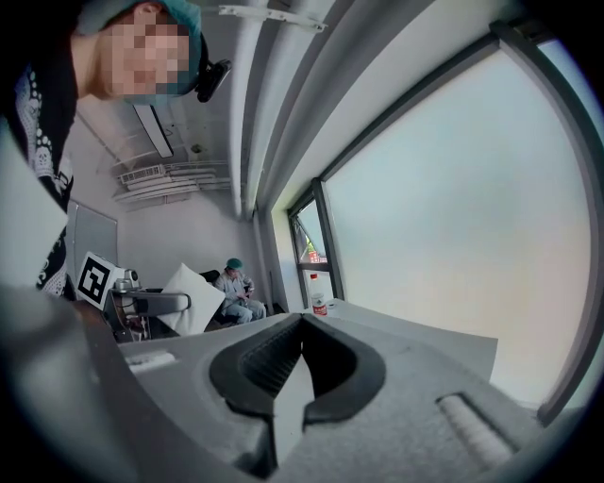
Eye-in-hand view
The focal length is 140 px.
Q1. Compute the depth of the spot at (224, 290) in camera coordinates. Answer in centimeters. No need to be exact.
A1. Somewhere near 165 centimeters.

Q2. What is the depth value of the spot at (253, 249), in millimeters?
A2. Around 2797 millimeters.

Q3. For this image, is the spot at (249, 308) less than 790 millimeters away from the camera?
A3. no

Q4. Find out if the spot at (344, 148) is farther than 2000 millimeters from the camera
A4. no

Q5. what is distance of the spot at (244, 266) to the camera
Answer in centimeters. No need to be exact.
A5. It's about 270 centimeters away.

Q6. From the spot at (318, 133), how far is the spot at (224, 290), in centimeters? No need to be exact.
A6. Approximately 193 centimeters.

